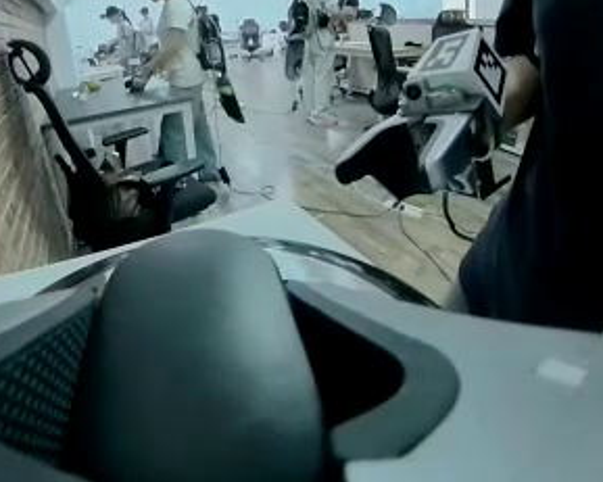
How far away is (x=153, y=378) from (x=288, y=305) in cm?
5.0

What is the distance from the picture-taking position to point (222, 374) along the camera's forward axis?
88 mm

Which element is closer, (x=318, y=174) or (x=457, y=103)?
(x=457, y=103)

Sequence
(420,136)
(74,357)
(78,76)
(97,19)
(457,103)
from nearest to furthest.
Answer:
(74,357)
(457,103)
(420,136)
(78,76)
(97,19)

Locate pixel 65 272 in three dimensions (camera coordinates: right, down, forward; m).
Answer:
(-0.379, 0.078, 0.443)

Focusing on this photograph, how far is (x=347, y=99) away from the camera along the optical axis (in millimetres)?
4148

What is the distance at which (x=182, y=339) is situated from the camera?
0.302 feet

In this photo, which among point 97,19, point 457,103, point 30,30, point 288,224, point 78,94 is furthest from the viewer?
point 97,19

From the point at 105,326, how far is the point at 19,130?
1.098 meters

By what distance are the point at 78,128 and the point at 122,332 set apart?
1514mm

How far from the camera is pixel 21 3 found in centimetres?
81.9

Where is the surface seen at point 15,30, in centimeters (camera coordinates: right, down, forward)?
(-112.0, -80.3, 71.0)

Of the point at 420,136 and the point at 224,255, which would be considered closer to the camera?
the point at 224,255

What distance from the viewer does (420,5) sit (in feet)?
13.263

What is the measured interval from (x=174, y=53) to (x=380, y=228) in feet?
5.512

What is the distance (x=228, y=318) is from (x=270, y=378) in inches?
0.86

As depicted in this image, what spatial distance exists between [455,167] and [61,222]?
4.831 ft

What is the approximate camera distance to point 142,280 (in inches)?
3.98

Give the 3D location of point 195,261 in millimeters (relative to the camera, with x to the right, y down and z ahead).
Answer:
(-36, 8, 108)

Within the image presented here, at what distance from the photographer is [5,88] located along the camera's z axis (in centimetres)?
58.6

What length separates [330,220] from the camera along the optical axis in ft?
7.128

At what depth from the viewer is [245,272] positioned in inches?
4.43
